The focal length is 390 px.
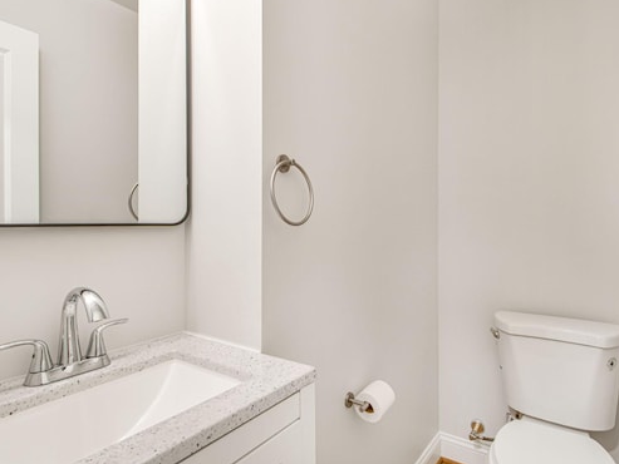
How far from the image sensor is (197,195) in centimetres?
107

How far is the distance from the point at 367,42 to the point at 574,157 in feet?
3.43

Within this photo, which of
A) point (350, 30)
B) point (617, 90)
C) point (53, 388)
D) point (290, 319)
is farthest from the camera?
point (617, 90)

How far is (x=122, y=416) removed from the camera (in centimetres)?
81

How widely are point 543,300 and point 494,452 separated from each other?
2.39 feet

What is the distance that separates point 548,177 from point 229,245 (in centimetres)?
149

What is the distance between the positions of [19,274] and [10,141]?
0.27m

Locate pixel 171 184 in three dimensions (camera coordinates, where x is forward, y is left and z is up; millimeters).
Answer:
(1052, 375, 128)

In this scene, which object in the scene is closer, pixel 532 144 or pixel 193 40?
pixel 193 40

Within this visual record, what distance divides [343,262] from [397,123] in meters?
0.68

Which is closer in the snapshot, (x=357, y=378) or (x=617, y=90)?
(x=357, y=378)

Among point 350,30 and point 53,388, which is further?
point 350,30

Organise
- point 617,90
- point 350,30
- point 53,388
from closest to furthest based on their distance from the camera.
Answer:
1. point 53,388
2. point 350,30
3. point 617,90

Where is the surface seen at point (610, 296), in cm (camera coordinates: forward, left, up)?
(159, -125, -27)

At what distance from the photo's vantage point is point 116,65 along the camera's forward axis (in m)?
0.94

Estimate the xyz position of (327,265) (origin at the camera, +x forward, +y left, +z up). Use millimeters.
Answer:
(1157, -53, -100)

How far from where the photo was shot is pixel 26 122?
2.61ft

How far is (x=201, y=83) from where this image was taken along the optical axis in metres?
1.06

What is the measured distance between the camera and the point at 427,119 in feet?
6.09

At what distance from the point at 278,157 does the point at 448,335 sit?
146cm

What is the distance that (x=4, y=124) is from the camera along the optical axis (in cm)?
76

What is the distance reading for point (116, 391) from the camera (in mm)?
813

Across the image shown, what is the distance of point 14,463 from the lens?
64 cm
